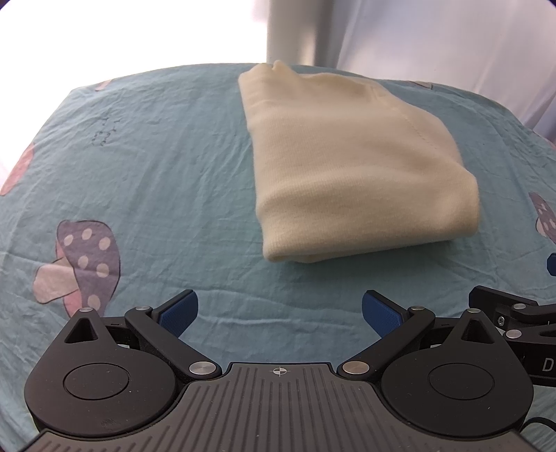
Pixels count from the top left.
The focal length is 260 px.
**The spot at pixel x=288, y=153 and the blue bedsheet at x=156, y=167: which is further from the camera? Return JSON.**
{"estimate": "blue bedsheet at x=156, y=167"}

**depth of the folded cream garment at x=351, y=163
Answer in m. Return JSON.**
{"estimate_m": 0.201}

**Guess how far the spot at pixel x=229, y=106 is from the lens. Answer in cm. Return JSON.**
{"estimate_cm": 31.8}

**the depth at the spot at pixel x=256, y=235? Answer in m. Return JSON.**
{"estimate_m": 0.226}

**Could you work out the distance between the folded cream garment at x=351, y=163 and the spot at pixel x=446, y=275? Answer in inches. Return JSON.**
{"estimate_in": 5.3}

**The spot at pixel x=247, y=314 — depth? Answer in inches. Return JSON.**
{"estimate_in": 7.6}

